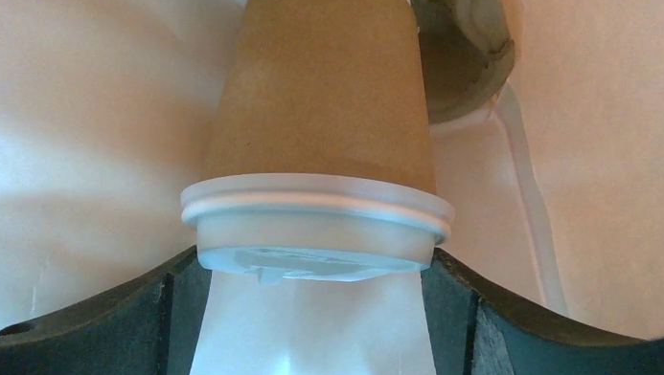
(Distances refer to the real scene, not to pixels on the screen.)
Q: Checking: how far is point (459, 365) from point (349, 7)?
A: 11.1cm
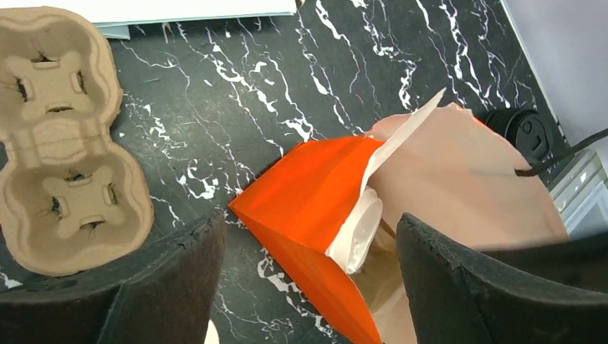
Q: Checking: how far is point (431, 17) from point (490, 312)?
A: 52.3cm
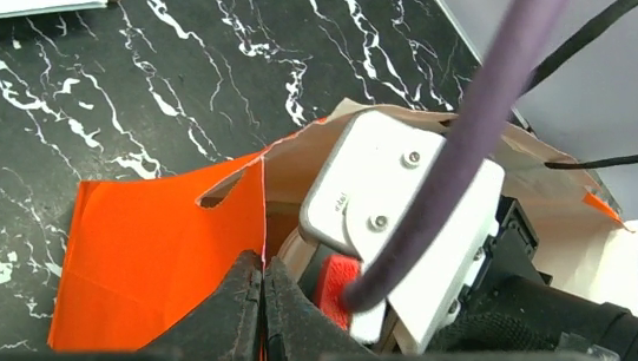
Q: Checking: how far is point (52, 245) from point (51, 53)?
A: 15.3cm
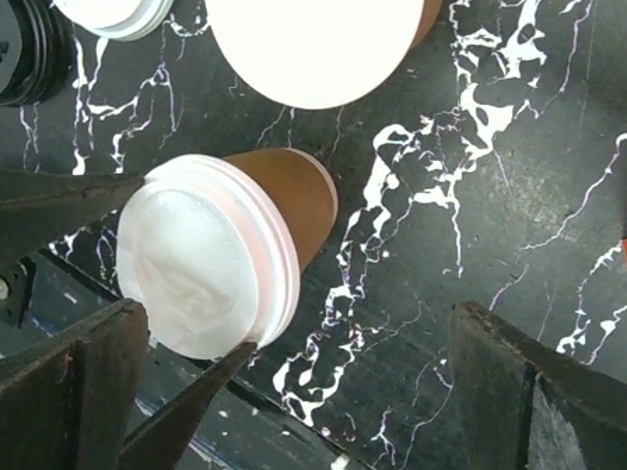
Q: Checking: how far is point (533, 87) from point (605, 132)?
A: 3.9cm
